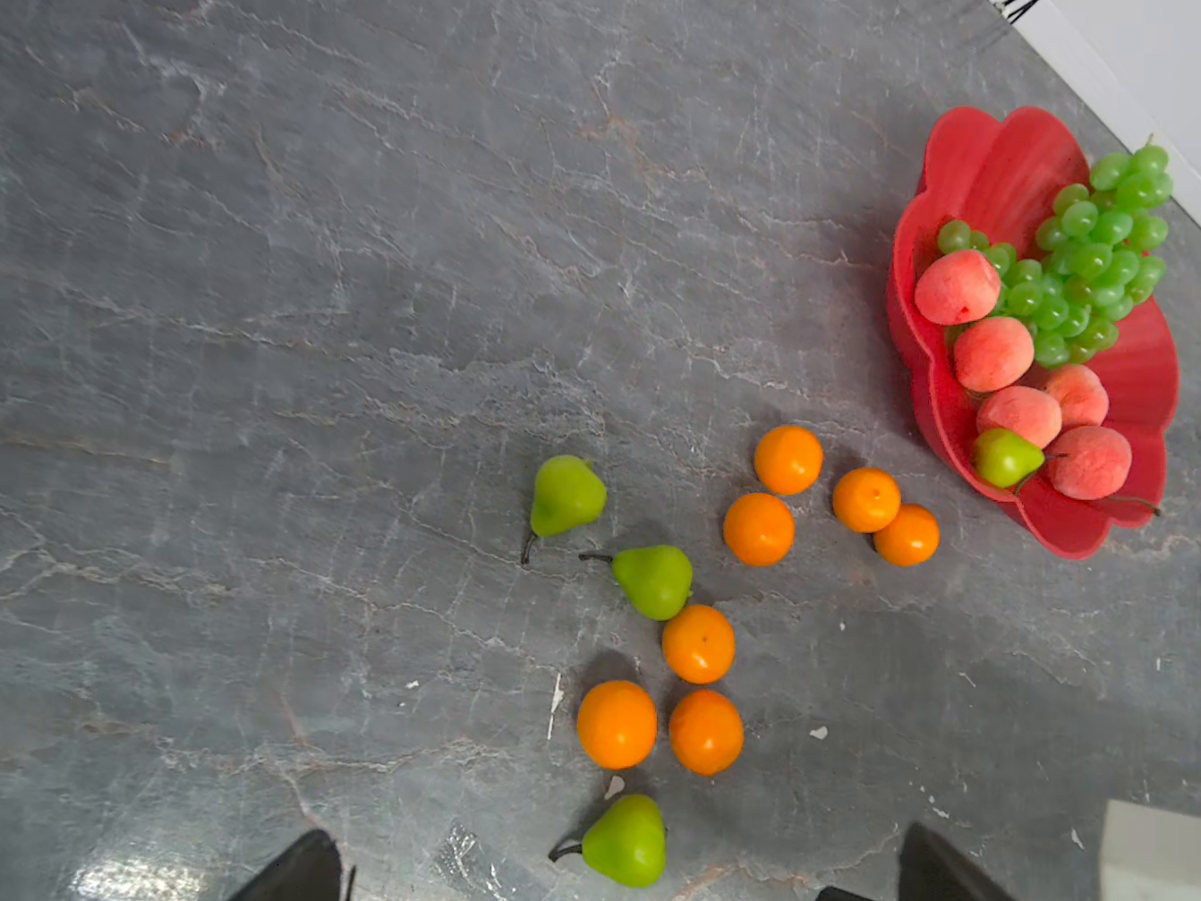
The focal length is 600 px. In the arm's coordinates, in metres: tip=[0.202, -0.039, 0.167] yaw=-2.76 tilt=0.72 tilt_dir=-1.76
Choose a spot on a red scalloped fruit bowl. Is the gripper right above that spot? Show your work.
Red scalloped fruit bowl: at (995, 174)
Going straight down, the gripper lands at: (452, 692)
Offset right in the image: about 0.326 m
Offset up in the image: about 0.281 m
Image right, in the arm's axes = (cos(yaw), sin(yaw)) = (cos(-2.76), sin(-2.76)) = (-0.928, -0.372)
Image up, in the arm's axes = (-sin(yaw), cos(yaw)) = (0.372, -0.928)
Move = offset right * image right + offset up * image up = 0.326 * (-0.928, -0.372) + 0.281 * (0.372, -0.928) = (-0.198, -0.382) m
New position = tip + move = (0.202, -0.039) + (-0.198, -0.382) = (0.004, -0.421) m
Length of the move = sqrt((-0.198)^2 + (-0.382)^2) = 0.430 m
Lined up (within 0.02 m)? 0.430 >= 0.02, so no
